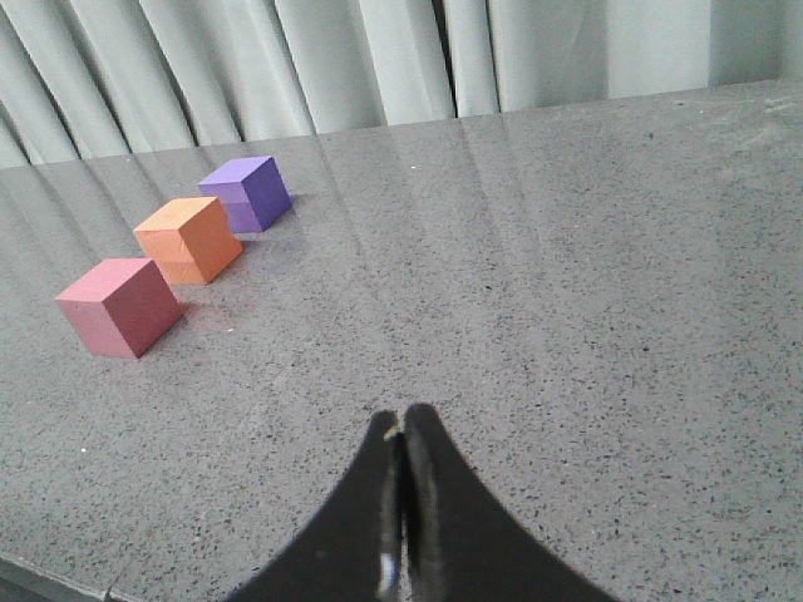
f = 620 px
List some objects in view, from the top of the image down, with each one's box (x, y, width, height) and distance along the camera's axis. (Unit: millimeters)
- white curtain: [0, 0, 803, 167], 995 mm
- purple block: [198, 156, 93, 77], 624 mm
- orange block: [134, 197, 108, 86], 553 mm
- pink block: [55, 258, 127, 101], 481 mm

